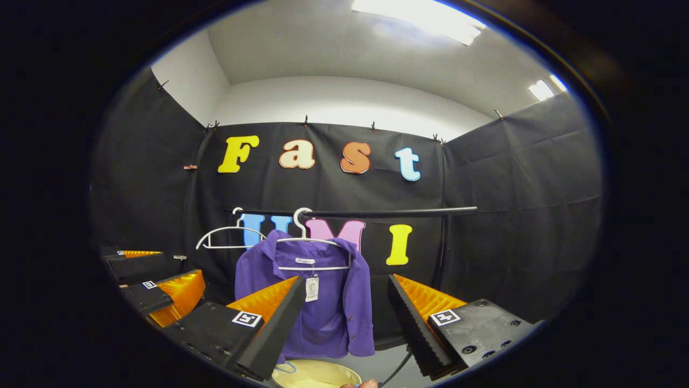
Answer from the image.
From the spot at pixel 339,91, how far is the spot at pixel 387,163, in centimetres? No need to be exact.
119
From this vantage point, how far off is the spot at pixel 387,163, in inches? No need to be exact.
45
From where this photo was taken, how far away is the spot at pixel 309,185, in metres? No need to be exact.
1.01
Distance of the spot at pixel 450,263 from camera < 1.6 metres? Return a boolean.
True
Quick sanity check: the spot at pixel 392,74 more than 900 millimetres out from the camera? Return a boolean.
True
